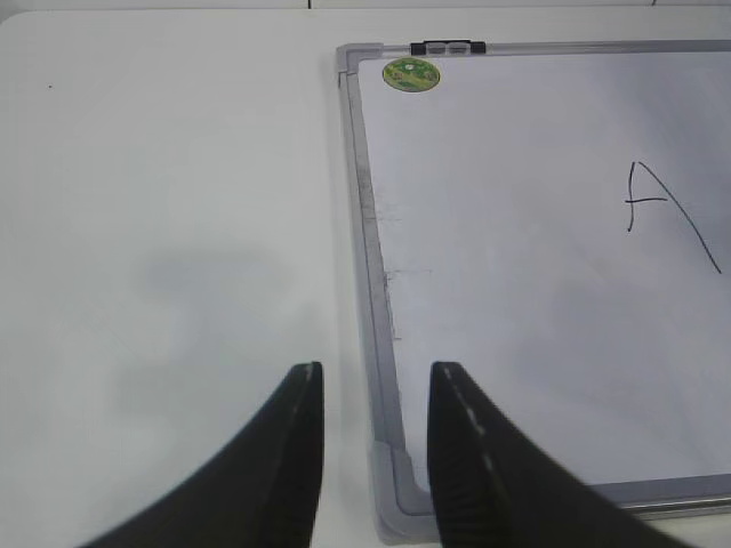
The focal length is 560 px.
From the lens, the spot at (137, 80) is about 20.7 in away.
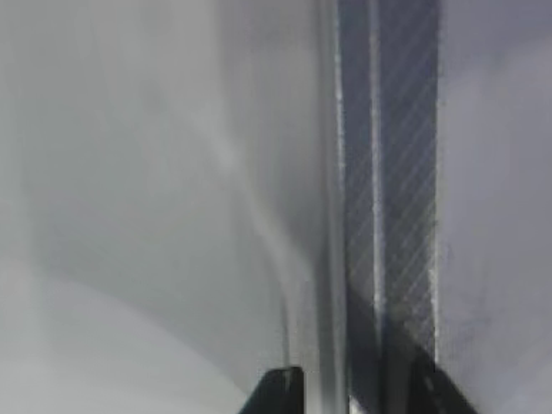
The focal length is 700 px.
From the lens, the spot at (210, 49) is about 4.6 in away.
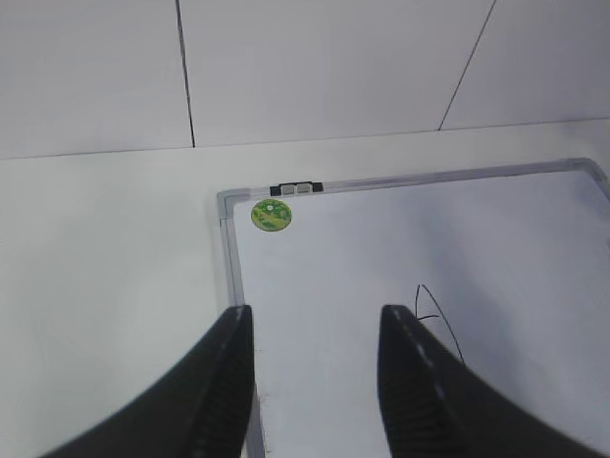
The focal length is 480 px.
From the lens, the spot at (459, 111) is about 29.6 in away.
